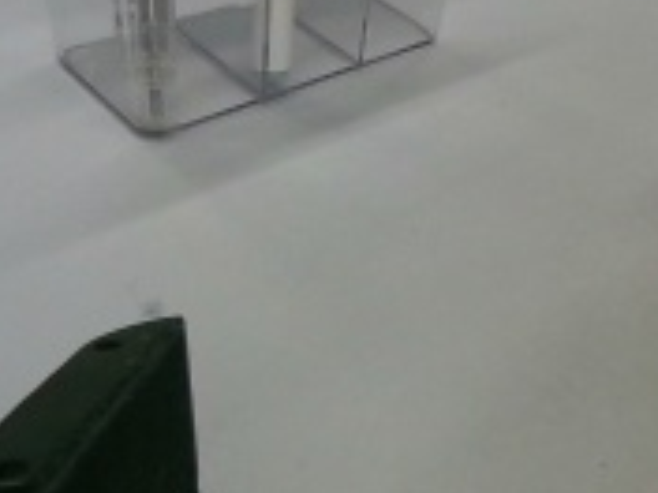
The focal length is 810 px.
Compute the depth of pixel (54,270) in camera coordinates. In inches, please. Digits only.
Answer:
8.3
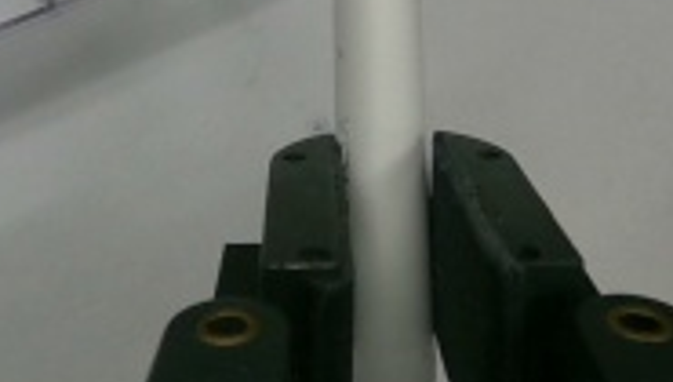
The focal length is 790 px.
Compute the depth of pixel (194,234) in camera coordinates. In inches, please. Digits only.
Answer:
6.8
